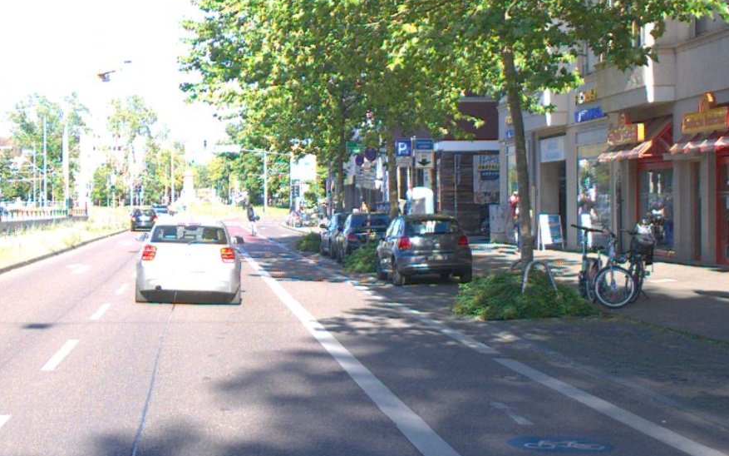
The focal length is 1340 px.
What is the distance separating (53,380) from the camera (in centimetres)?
1251

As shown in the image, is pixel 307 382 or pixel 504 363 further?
pixel 504 363

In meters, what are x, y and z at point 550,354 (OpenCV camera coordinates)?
(2.18, 1.43, 16.22)

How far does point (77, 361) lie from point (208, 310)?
25.1 ft

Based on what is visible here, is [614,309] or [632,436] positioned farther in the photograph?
[614,309]

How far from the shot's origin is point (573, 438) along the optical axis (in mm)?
9940

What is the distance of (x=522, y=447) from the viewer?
9.53 m

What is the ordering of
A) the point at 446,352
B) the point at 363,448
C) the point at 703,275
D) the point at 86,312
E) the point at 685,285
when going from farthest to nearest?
the point at 703,275 → the point at 685,285 → the point at 86,312 → the point at 446,352 → the point at 363,448

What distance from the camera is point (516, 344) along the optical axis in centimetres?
1757

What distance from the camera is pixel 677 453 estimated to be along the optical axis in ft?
30.6

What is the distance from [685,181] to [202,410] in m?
23.7

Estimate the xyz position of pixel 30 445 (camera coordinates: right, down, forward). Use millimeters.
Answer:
(-2273, 1418, 8993)

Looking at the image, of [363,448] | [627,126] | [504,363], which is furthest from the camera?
[627,126]

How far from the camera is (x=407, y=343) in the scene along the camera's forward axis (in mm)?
17304

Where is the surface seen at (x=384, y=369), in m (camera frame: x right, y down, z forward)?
(0.20, 1.42, 14.18)

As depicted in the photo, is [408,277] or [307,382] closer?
[307,382]

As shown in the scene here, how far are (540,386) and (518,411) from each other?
1.78 metres

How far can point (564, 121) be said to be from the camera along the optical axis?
1676 inches

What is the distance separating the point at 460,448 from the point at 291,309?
43.8 ft

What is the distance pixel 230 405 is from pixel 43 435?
2.18m

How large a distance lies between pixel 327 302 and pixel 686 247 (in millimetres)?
11315

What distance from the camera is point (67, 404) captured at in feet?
35.8

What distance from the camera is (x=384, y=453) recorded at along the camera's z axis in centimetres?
910
